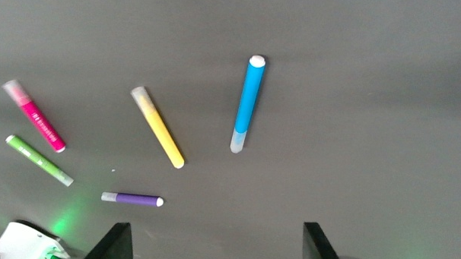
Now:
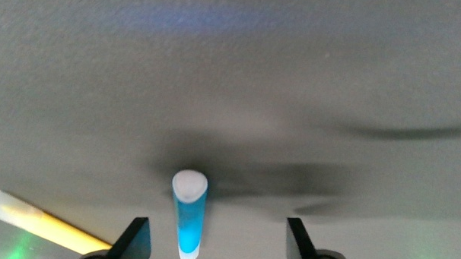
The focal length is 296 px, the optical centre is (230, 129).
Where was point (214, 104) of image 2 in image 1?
[274, 10]
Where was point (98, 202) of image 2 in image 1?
[198, 89]
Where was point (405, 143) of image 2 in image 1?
[343, 30]
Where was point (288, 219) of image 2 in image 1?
on the gripper
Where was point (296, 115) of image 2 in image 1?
[303, 15]
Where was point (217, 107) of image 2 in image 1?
[275, 11]
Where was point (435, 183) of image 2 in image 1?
[360, 57]
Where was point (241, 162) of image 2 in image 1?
[280, 46]
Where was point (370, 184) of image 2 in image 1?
[334, 60]
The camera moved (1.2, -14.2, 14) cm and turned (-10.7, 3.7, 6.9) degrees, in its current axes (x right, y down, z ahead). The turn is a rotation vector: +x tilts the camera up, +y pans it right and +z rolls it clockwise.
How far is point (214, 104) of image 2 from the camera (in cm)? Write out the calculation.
Same point in image 1: (274, 10)
Lens distortion: small
Corrected for the turn = (274, 10) rotated by (10.7, -3.7, -6.9) degrees = (239, -63)
Shift in y = -63 - 104 = -167 px
Pixels from centre = -63 - 129 = -192 px
Depth = (focal length * move down - pixels from centre * move ahead) / shift = (296 * (-14.2) - (-192) * 14) / (-167) = (-4203.2 - (-2688)) / (-167) = -1515.2 / (-167) = 9.1 cm
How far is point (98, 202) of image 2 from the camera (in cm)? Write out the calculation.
Same point in image 1: (198, 89)
Lens distortion: small
Corrected for the turn = (198, 89) rotated by (10.7, -3.7, -6.9) degrees = (168, 36)
Shift in y = 36 - 202 = -166 px
Pixels from centre = 36 - 129 = -93 px
Depth = (focal length * move down - pixels from centre * move ahead) / shift = (296 * (-14.2) - (-93) * 14) / (-166) = (-4203.2 - (-1302)) / (-166) = -2901.2 / (-166) = 17.5 cm
